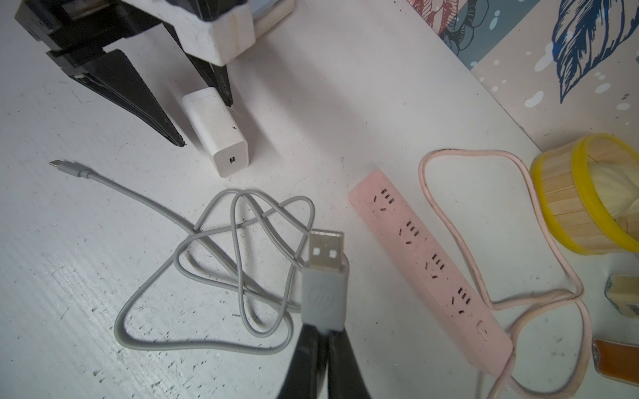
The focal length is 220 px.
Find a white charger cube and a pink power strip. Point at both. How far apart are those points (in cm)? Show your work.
White charger cube: at (223, 140), depth ≈ 18.8 cm
Pink power strip: at (460, 309), depth ≈ 23.1 cm
Gap across the image ≈ 27.3 cm
Depth gap = 23.1 - 18.8 = 4.3 cm
Total distance = sqrt(gap across the image^2 + depth gap^2) = sqrt(27.3^2 + 4.3^2) = 27.6 cm
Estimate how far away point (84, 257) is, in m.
0.184
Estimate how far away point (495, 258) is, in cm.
29.8
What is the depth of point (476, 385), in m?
0.242
